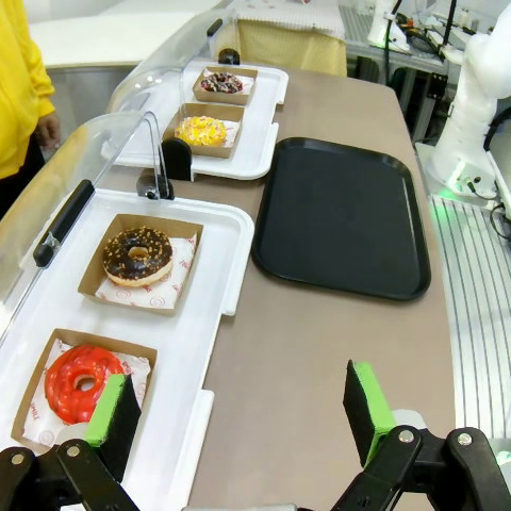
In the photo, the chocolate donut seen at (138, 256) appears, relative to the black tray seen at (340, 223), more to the left.
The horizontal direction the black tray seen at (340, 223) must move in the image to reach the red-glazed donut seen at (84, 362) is left.
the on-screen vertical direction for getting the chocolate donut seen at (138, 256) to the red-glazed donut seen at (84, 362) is down
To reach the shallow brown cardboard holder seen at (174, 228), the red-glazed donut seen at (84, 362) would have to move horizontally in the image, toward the right.
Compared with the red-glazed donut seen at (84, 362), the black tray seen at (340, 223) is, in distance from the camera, farther.
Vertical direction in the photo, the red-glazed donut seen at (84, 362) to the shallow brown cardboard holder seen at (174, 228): up.
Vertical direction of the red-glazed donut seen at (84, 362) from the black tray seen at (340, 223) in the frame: down
